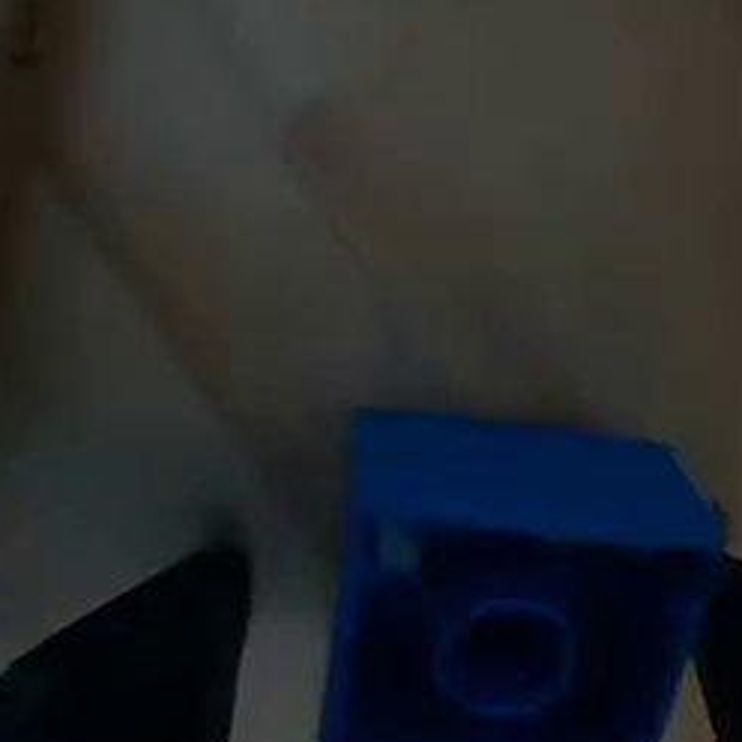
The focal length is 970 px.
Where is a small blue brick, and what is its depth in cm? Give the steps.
Pixel: (531, 575)
Endpoints: (341, 596), (692, 637)
Apparent size = √((692 − 341)² + (637 − 596)²) = 353 px
Real size ≈ 3.2 cm
Depth = focal length × real size / apparent size = 970 × 3.2 / 353 = 8.8 cm
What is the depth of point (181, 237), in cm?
9.0
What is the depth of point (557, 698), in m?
0.091
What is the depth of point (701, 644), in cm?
10.2
